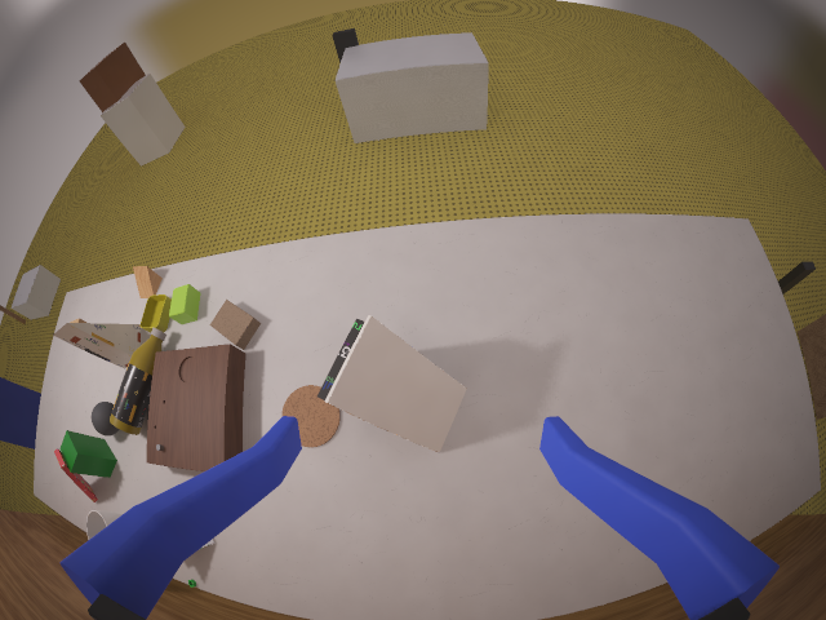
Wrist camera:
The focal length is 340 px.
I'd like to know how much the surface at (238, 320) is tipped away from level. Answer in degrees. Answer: 0°
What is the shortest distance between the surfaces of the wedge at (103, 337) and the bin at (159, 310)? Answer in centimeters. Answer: 2.7 centimetres
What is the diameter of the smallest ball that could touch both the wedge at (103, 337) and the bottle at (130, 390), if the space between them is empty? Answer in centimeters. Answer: 3.3 centimetres
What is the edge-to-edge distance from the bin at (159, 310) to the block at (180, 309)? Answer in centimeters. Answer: 3.3 centimetres
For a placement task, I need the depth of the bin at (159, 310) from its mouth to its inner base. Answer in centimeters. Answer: 2.4 centimetres
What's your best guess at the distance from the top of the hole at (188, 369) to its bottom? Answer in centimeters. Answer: 0.4 centimetres
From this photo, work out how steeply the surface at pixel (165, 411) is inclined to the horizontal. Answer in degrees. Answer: 0°
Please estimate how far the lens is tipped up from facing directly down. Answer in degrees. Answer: 25°
